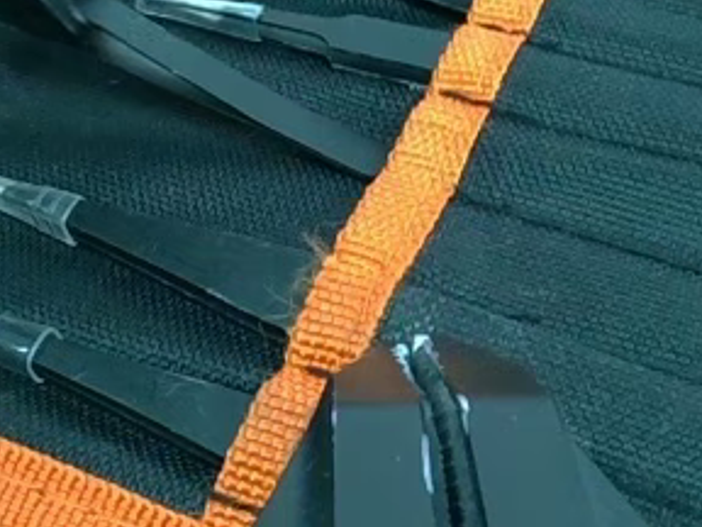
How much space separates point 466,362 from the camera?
95mm

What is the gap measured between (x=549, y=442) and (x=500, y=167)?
0.06 m

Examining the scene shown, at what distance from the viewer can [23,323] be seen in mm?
120

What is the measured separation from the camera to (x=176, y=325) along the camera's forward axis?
0.12 meters

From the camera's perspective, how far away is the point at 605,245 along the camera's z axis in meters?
0.12

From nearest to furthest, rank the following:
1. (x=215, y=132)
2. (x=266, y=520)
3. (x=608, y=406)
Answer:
(x=266, y=520)
(x=608, y=406)
(x=215, y=132)

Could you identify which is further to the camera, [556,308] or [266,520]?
[556,308]

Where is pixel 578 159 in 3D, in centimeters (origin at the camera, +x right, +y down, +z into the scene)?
(3.0, -1.3, 12.7)

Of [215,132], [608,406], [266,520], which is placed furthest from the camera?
[215,132]

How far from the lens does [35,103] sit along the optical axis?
14.6cm

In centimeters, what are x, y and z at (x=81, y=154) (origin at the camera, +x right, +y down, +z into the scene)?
(-3.9, -1.6, 13.9)

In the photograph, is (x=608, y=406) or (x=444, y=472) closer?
(x=444, y=472)

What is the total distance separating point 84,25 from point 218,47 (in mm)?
21

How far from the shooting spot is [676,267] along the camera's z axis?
0.12 metres

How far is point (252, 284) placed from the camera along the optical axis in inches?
4.70

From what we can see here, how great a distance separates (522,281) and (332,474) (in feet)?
0.18

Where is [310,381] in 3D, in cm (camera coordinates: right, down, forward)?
(-0.5, 1.4, 11.0)

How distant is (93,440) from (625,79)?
3.41 inches

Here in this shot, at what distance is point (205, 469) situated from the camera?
0.11 meters

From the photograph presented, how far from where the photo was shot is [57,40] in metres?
0.14

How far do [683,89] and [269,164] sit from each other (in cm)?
5.8

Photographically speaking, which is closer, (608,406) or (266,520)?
(266,520)
